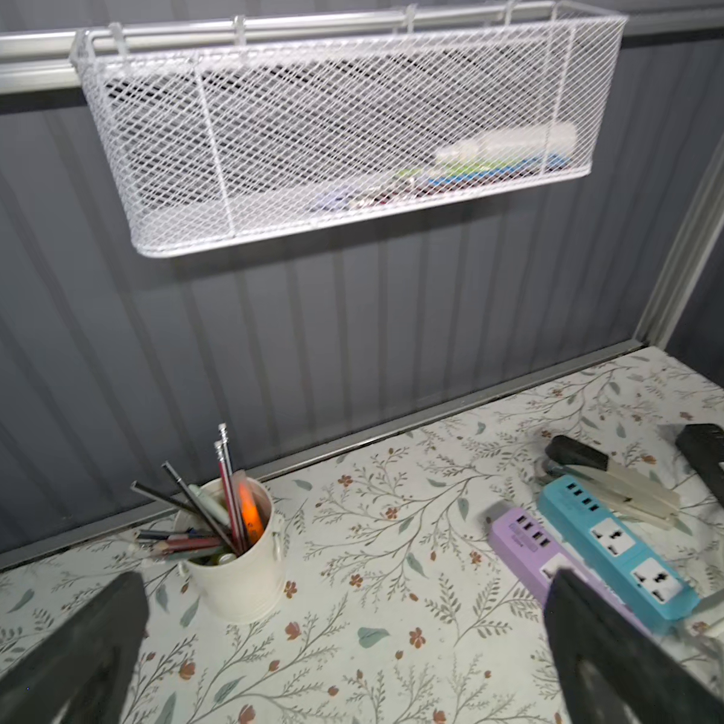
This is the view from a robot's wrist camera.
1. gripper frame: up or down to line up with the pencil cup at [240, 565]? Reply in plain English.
In the gripper frame, the vertical direction toward the pencil cup at [240, 565] is down.
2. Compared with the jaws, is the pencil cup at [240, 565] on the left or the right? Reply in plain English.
Relative to my fingers, the pencil cup at [240, 565] is on my left.
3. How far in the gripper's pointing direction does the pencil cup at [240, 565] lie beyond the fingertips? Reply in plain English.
The forward offset of the pencil cup at [240, 565] from the gripper's fingertips along the gripper's axis is 7.3 inches.
